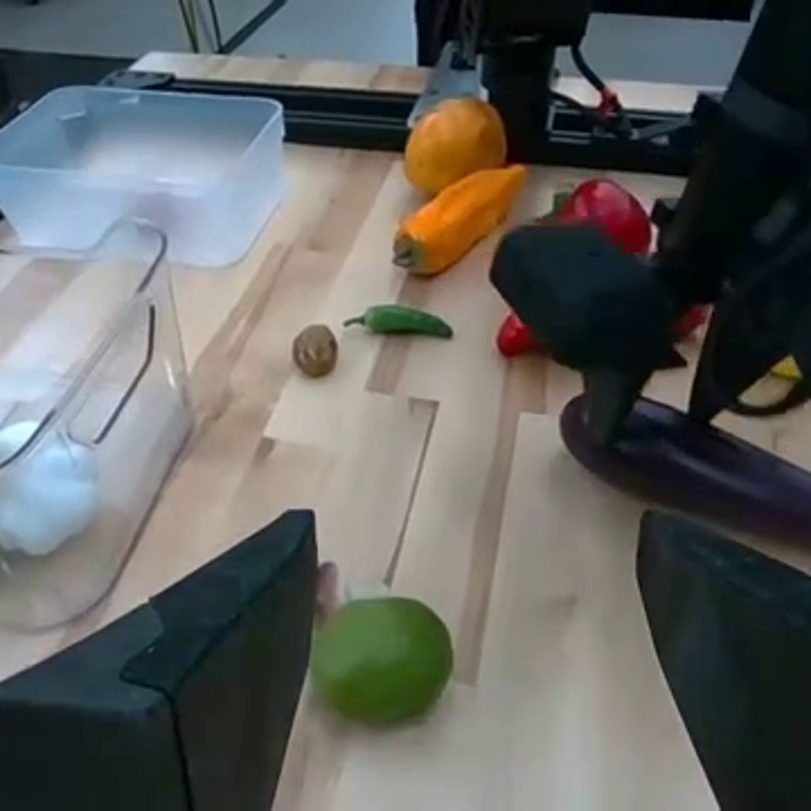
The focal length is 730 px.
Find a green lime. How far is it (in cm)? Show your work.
Pixel: (386, 643)
Edge pixels: (381, 598), (381, 724)
Size in the image = 724 - 598 = 126 px
True size ≈ 4.4 cm
Distance from the camera = focal length * true size / size in the image = 730 * 4.4 / 126 = 25.5 cm
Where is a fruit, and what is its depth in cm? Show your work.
Pixel: (456, 138)
Edge pixels: (403, 163), (500, 121)
Size in the image = sqrt((500 - 403)^2 + (163 - 121)^2) = 106 px
True size ≈ 7.7 cm
Distance from the camera = focal length * true size / size in the image = 730 * 7.7 / 106 = 53.0 cm
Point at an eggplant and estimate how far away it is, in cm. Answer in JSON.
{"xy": [674, 462], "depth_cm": 33.4}
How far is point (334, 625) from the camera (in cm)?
27.3
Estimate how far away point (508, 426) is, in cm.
38.7
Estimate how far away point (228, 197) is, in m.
0.467
